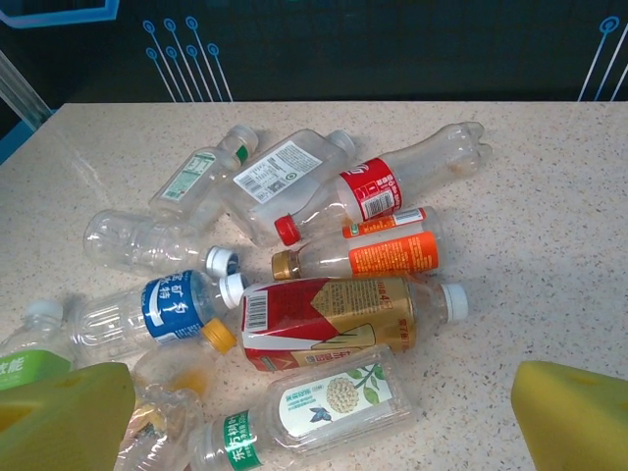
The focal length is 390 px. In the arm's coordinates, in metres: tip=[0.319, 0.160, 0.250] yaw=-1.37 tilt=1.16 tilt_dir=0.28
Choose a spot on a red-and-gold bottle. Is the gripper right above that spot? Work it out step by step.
Red-and-gold bottle: pixel (335, 319)
Where the gripper would land: below the image
Offset right in the image ≈ -0.018 m
Offset up in the image ≈ 0.108 m
Image right, in the arm's axes = (cos(yaw), sin(yaw)) = (cos(-1.37), sin(-1.37)) = (0.199, -0.980)
Image up, in the arm's axes = (-sin(yaw), cos(yaw)) = (0.980, 0.199)
Move = offset right · image right + offset up · image up = -0.018 · (0.199, -0.980) + 0.108 · (0.980, 0.199) = (0.102, 0.039) m
New position = tip + move = (0.319, 0.160) + (0.102, 0.039) = (0.421, 0.199) m
Distance to move = √(0.102² + 0.039²) = 0.109 m
Lined up (within 0.02 m)? 0.109 ≥ 0.02, so no
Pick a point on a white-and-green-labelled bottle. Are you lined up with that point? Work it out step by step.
White-and-green-labelled bottle: pixel (323, 401)
Where the gripper would land: below the image
Offset right in the image ≈ -0.029 m
Offset up in the image ≈ 0.049 m
Image right, in the arm's axes = (cos(yaw), sin(yaw)) = (cos(-1.37), sin(-1.37)) = (0.199, -0.980)
Image up, in the arm's axes = (-sin(yaw), cos(yaw)) = (0.980, 0.199)
Move = offset right · image right + offset up · image up = -0.029 · (0.199, -0.980) + 0.049 · (0.980, 0.199) = (0.042, 0.038) m
New position = tip + move = (0.319, 0.160) + (0.042, 0.038) = (0.361, 0.198) m
Distance to move = √(0.042² + 0.038²) = 0.057 m
Lined up (within 0.02 m)? 0.057 ≥ 0.02, so no
